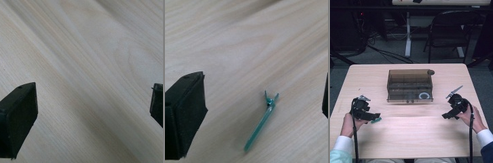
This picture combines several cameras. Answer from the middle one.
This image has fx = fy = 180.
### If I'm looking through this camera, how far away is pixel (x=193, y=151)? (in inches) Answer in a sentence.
From the viewpoint of this photo, pixel (x=193, y=151) is 6 inches away.

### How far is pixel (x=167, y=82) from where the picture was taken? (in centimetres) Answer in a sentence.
The depth of pixel (x=167, y=82) is 16 centimetres.

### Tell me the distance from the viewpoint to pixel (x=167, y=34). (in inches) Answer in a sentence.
Pixel (x=167, y=34) sits 7 inches from the camera.

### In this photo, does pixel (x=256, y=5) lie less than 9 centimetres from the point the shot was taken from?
No

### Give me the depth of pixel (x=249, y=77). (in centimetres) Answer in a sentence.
Measured from the camera, pixel (x=249, y=77) is 17 centimetres away.

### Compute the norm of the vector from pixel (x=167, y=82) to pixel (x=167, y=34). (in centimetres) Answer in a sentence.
A straight line from pixel (x=167, y=82) to pixel (x=167, y=34) would be 5 centimetres long.

